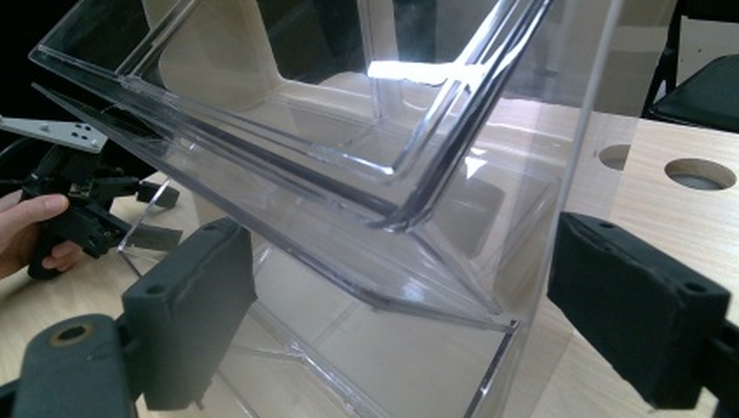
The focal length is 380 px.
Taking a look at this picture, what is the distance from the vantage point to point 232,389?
0.26m

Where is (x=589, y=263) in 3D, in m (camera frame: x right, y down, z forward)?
(0.049, 0.012, 0.084)

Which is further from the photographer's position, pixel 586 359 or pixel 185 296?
pixel 586 359

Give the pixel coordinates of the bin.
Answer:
(349, 175)

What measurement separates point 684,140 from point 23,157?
24.83 inches

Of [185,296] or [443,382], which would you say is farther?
[443,382]

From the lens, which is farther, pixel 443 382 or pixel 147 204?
pixel 147 204

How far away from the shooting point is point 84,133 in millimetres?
335

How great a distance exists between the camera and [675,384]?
6.8 centimetres

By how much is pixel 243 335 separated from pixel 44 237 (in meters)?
0.23

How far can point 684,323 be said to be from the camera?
64 mm

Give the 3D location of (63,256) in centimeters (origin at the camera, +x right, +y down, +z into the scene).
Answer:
(-30.1, 4.8, 37.0)

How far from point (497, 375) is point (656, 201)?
293 mm

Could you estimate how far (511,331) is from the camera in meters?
0.13

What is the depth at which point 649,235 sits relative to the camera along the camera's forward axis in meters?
0.30

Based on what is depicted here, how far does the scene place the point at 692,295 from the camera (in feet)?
0.21

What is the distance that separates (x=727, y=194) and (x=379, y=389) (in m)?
0.34

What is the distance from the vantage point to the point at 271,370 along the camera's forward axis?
268 mm
